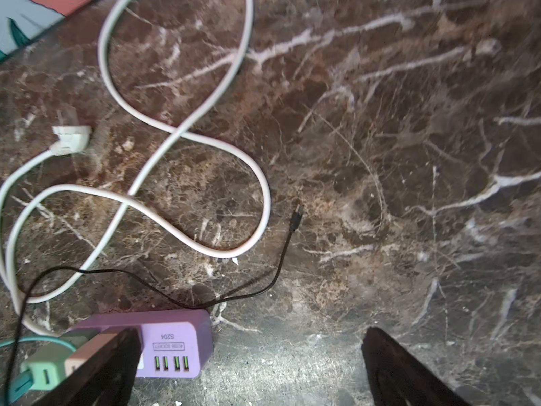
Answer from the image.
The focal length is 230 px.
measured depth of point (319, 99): 225 mm.
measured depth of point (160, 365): 207 mm.
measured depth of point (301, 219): 225 mm.
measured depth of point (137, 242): 248 mm.
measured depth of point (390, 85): 217 mm.
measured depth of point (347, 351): 215 mm.
